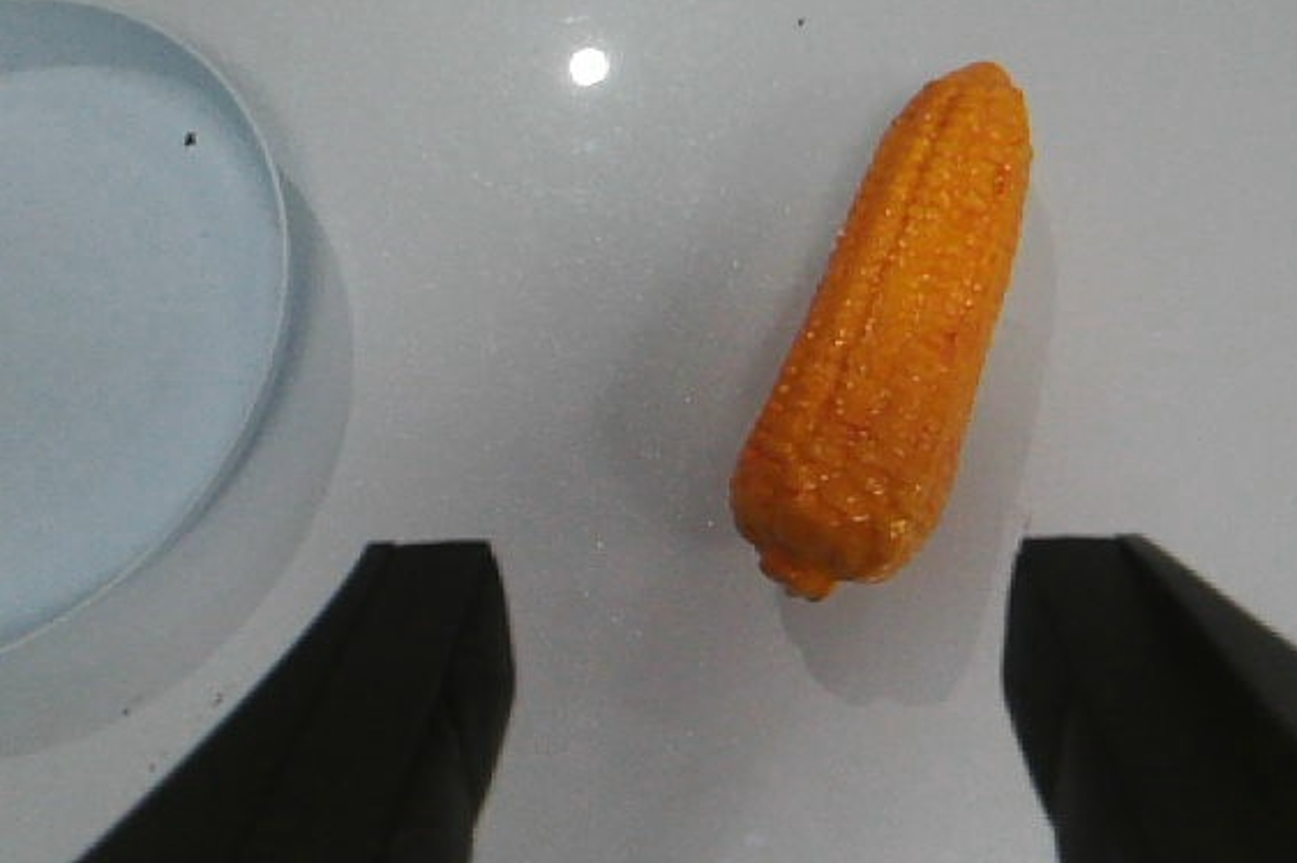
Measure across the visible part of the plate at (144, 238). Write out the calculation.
True span ≈ 15.0 cm
Opposite edges: (144, 26), (144, 559)
Span in the image = 559 - 26 = 533 px
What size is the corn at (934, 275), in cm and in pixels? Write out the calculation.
True span ≈ 13.3 cm
Opposite edges: (792, 592), (1018, 90)
Span in the image = sqrt((1018 - 792)^2 + (592 - 90)^2) = 551 px
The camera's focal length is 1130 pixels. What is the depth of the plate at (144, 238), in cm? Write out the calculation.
Depth = focal length * true span / span in the image = 1130 * 15.0 / 533 = 31.8 cm
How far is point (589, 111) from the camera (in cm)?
32.0
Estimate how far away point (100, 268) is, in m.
0.316
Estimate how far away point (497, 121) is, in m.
0.321
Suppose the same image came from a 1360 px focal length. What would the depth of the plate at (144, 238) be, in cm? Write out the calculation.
Depth = focal length * true span / span in the image = 1360 * 15.0 / 533 = 38.3 cm
